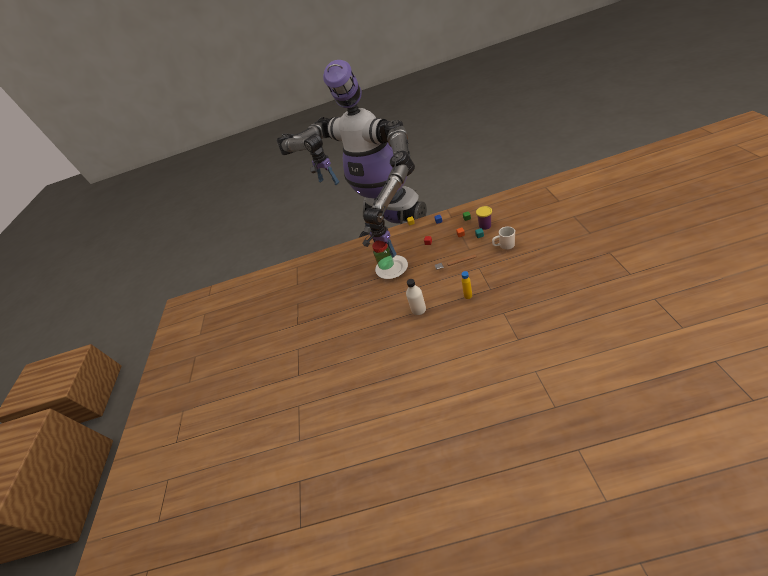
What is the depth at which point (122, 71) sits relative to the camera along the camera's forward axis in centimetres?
533.0

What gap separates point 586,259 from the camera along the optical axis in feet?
5.240

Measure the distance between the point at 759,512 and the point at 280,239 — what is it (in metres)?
3.558

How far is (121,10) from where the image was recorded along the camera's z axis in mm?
4887

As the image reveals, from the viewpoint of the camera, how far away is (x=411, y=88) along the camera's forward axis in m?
5.553

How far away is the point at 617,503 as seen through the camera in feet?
3.324

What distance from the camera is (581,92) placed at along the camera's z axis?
4182 mm

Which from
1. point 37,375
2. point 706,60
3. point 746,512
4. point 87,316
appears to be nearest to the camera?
point 746,512

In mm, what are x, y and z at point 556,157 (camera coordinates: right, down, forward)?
(1593, -1205, 3478)

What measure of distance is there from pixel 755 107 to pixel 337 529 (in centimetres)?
455.0

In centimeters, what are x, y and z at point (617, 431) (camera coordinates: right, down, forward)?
(70.0, 43.0, 112.9)

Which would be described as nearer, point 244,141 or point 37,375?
point 37,375

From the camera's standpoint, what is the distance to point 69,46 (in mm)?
5043

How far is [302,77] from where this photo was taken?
577.2cm

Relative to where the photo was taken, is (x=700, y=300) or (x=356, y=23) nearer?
(x=700, y=300)

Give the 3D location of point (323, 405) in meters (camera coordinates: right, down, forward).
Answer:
(-0.232, 0.450, 1.443)

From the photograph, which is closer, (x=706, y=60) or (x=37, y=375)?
(x=37, y=375)

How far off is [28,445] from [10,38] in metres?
5.758

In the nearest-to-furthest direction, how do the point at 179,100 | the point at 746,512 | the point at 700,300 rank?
1. the point at 746,512
2. the point at 700,300
3. the point at 179,100

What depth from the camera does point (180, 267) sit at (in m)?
3.840

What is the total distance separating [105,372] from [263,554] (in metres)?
2.475

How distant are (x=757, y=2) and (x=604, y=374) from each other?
20.680 ft

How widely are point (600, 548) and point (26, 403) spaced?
133.58 inches
